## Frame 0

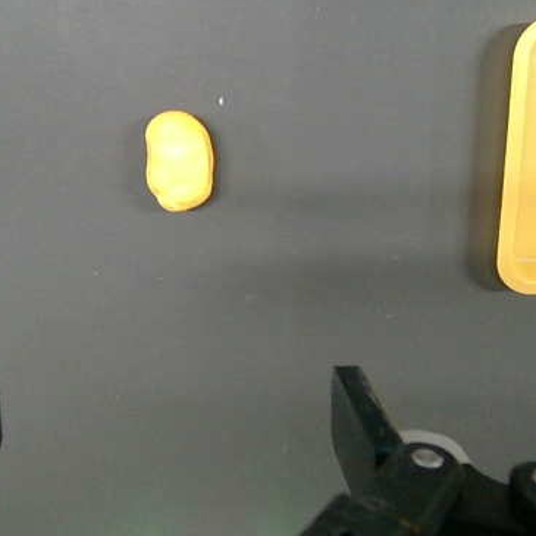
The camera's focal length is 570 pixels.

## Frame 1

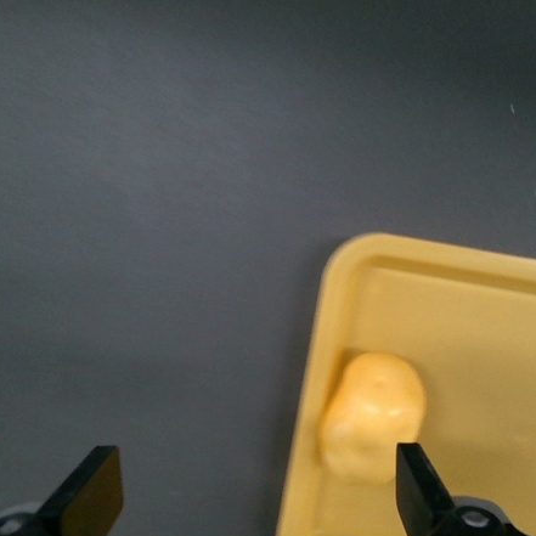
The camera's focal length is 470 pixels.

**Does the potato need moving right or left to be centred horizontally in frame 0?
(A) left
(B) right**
B

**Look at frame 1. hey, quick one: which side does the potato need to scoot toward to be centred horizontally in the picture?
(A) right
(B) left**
B

